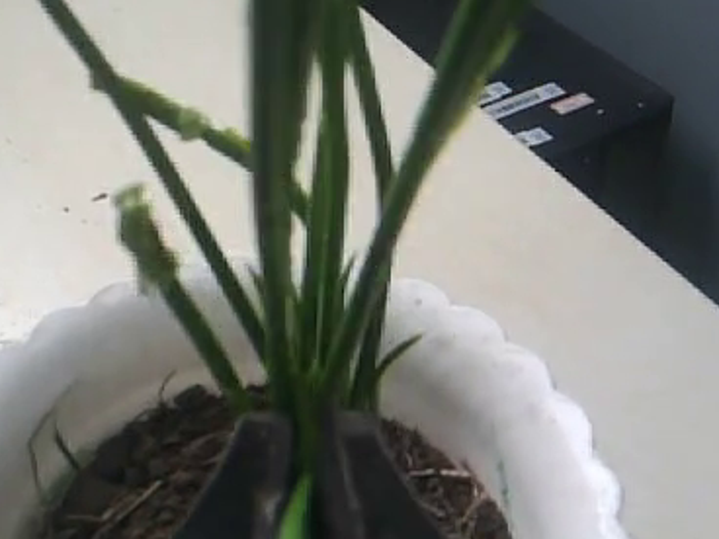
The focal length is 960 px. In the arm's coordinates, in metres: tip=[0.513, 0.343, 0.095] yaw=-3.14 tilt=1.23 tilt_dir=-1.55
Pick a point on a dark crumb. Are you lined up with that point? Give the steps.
Dark crumb: pixel (131, 498)
Going straight down, the gripper lands: below the image
Gap right in the image ~ -0.034 m
Gap up in the image ~ 0.034 m
Image right, in the arm's axes = (cos(yaw), sin(yaw)) = (cos(-3.14), sin(-3.14)) = (-1.000, -0.002)
Image up, in the arm's axes = (-sin(yaw), cos(yaw)) = (0.002, -1.000)
Move = gap right * image right + gap up * image up = -0.034 * (-1.000, -0.002) + 0.034 * (0.002, -1.000) = (0.034, -0.034) m
Target = tip + move = (0.513, 0.343) + (0.034, -0.034) = (0.547, 0.309) m
Length of the move = sqrt(0.034**2 + (-0.034)**2) = 0.048 m
Lined up (within 0.02 m)? 0.048 >= 0.02, so no
